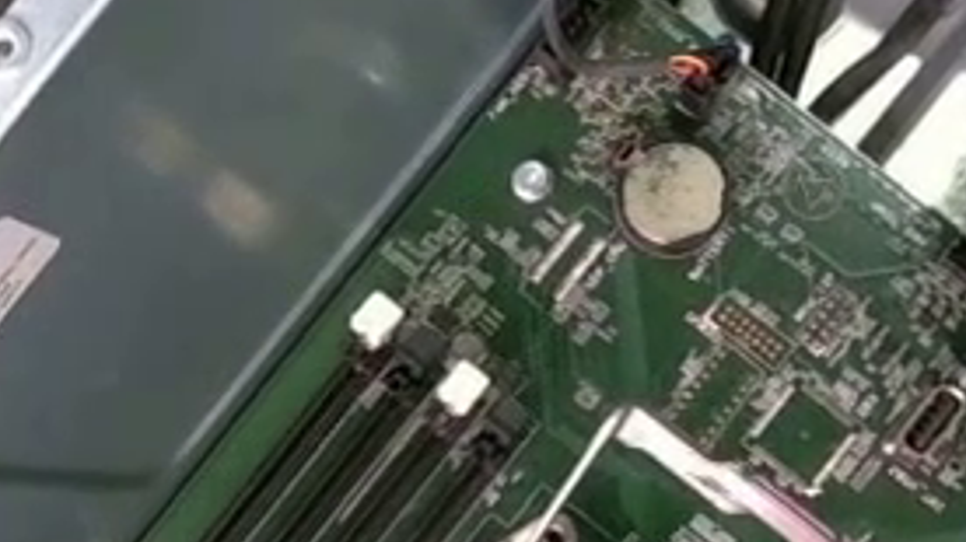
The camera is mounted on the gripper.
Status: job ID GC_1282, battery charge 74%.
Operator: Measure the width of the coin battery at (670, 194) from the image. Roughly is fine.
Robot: Close to 2 centimeters.
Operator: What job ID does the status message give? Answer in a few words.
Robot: GC_1282
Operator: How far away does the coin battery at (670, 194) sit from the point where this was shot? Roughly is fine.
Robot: Estimated at 27 centimeters.
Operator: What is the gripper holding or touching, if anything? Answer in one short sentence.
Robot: No gripper can be seen holding or touching anything.
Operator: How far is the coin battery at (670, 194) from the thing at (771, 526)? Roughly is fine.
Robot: Close to 7 centimeters.
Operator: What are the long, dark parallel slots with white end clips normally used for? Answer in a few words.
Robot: Holding computer memory modules
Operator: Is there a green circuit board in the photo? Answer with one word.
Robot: Yes
